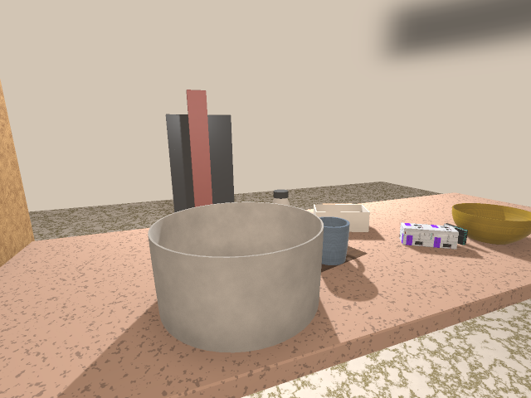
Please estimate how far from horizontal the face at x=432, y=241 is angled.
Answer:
90 degrees
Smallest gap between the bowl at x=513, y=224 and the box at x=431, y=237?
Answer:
3.4cm
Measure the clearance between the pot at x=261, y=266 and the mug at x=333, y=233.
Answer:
5.1cm
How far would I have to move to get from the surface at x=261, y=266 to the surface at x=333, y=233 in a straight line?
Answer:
24.9cm
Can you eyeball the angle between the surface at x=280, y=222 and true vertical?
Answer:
1 degree
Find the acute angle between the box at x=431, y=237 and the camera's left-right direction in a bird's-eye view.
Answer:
16 degrees
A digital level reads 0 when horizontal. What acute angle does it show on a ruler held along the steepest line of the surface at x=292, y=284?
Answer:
89 degrees
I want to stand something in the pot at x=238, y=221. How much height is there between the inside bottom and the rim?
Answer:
11.5cm
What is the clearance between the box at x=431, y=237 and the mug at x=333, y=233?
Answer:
13.4cm
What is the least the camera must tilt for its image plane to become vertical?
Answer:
13 degrees
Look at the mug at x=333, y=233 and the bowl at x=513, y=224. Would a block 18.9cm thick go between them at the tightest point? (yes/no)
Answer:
yes
